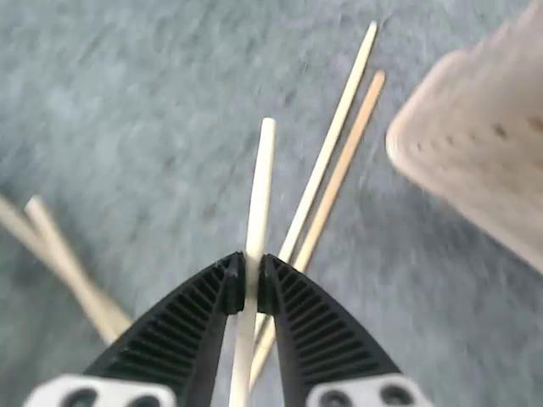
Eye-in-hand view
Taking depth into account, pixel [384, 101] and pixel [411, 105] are 0.014 meters apart.
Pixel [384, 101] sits 0.209 meters from the camera.
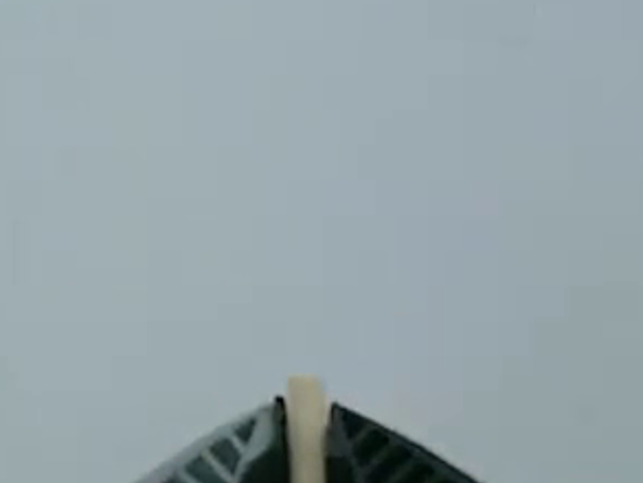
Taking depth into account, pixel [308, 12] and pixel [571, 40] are 0.093 meters apart.
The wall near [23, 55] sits 0.295 meters from the camera.
